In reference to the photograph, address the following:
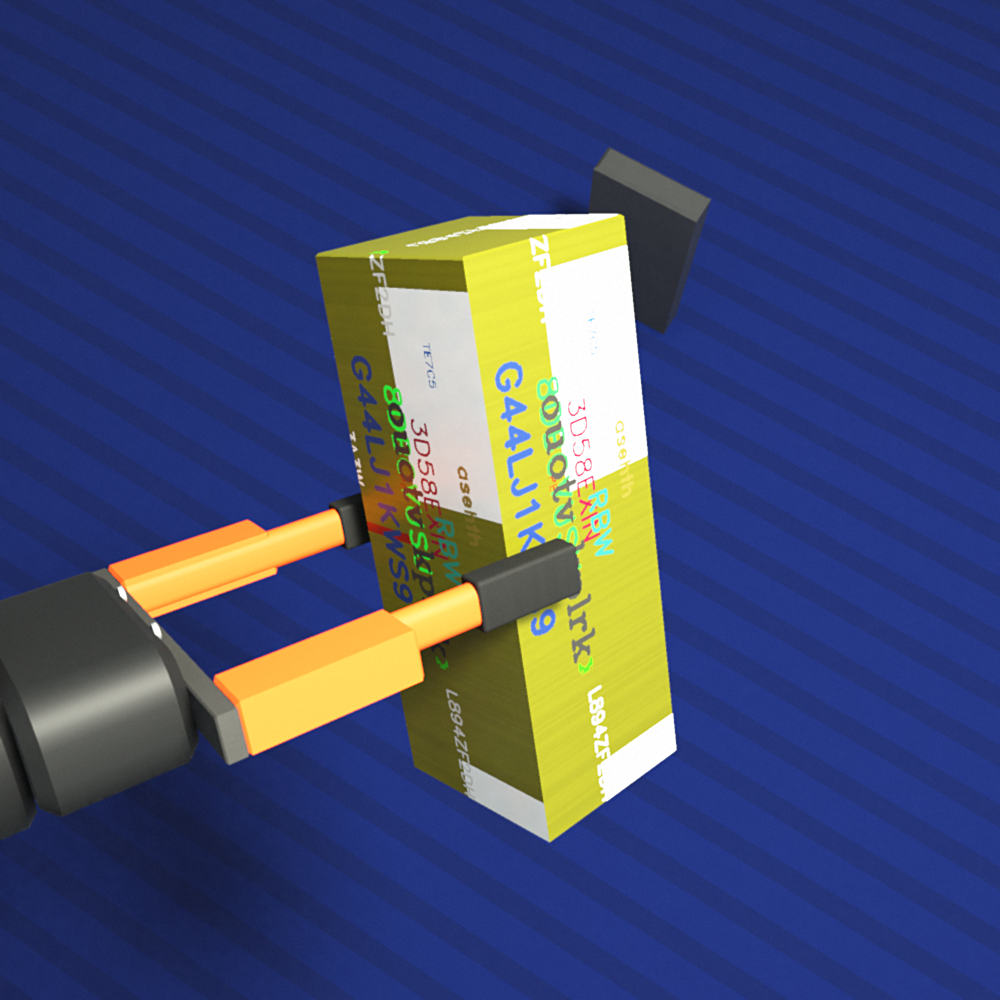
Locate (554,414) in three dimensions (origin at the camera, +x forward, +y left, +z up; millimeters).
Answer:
(333, -16, 25)

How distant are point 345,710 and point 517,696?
0.078 metres

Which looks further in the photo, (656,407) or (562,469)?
(656,407)

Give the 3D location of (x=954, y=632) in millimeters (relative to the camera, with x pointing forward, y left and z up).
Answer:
(1296, -525, -153)

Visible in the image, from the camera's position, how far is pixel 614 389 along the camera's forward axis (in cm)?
34.9

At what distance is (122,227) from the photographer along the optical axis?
1471mm

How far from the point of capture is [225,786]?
49.14 inches

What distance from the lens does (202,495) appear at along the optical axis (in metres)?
1.355

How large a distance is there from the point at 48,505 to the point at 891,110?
121.2 cm

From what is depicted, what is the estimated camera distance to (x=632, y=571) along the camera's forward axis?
37.0 cm

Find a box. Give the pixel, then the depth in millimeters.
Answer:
(499, 470), 322 millimeters

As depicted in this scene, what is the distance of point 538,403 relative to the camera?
1.075 feet

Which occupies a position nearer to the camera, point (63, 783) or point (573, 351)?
point (63, 783)

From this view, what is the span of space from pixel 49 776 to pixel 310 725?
62 mm

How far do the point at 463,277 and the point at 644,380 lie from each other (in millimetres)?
1115

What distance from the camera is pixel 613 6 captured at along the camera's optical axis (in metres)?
1.575

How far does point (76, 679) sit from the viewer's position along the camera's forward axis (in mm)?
273

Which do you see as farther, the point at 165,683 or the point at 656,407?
the point at 656,407
